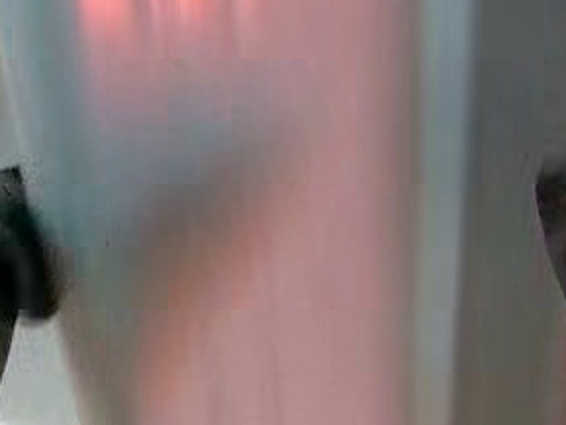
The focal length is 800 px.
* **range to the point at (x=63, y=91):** 0.087m
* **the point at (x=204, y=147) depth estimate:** 0.091m
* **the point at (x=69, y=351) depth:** 0.105m
